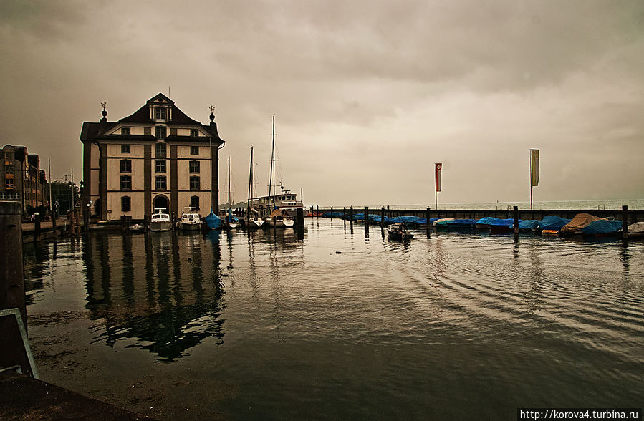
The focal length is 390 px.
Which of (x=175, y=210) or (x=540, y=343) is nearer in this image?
(x=540, y=343)

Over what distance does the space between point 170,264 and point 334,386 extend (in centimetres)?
1696

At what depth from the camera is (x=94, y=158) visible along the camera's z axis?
60.9 meters

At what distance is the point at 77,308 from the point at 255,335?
644 cm

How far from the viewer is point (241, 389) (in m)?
6.57

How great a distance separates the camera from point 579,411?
5871 mm

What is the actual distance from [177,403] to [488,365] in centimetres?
558

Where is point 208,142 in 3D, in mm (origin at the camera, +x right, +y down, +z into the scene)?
(-17369, -10499, 59688)

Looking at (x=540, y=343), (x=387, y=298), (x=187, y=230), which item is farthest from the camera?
(x=187, y=230)

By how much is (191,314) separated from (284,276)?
269 inches

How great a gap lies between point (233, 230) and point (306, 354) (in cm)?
4831

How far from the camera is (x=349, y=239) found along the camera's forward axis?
39.8 m

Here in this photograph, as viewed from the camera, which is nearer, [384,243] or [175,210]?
[384,243]

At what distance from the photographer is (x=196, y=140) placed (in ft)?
194

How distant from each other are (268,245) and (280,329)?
23680 mm

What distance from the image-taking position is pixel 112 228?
55.1m

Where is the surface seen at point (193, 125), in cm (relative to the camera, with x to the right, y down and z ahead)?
(-1954, -1294, 5928)

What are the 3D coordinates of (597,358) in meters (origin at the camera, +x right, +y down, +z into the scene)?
(5.43, 2.91, 7.65)

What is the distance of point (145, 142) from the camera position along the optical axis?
57312 mm

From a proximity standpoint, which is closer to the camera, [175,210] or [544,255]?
[544,255]

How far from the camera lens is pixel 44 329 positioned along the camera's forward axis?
983cm

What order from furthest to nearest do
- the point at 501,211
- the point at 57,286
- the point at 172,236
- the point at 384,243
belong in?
the point at 501,211 → the point at 172,236 → the point at 384,243 → the point at 57,286

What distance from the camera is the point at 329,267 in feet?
66.8
